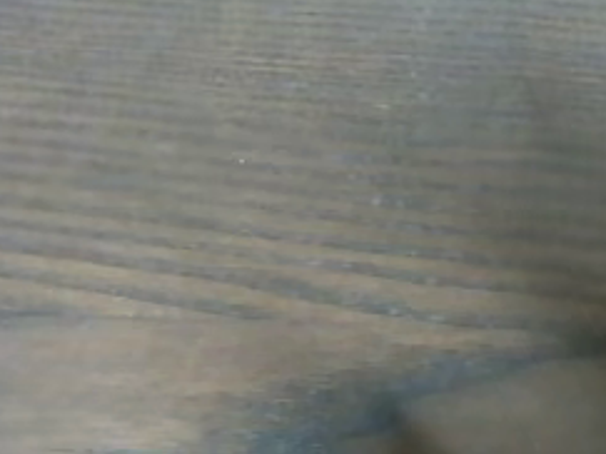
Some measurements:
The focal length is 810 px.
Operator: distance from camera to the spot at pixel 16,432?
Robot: 0.208 m
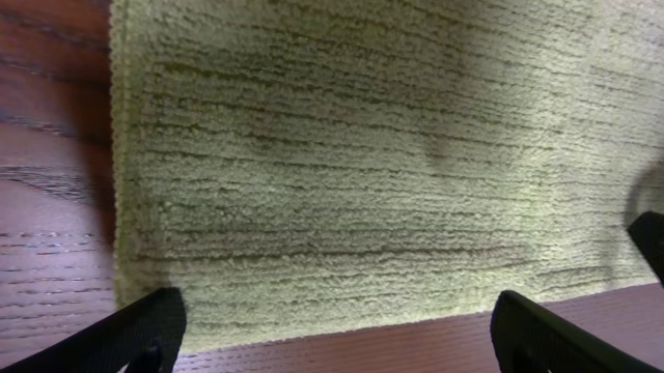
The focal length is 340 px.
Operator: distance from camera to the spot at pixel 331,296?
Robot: 0.133 m
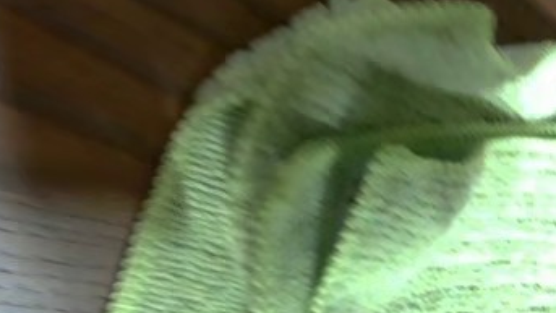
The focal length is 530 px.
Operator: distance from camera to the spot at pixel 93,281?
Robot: 0.119 m
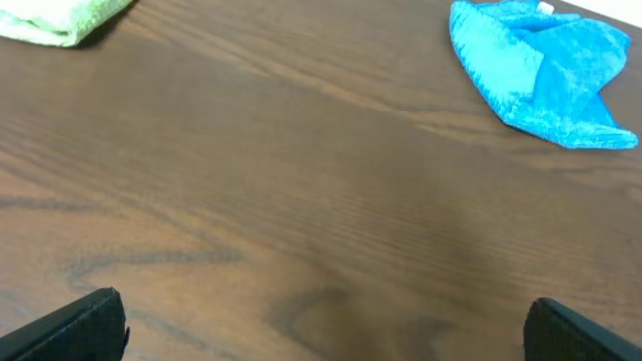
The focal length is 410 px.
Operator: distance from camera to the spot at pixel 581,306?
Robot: 0.328 m
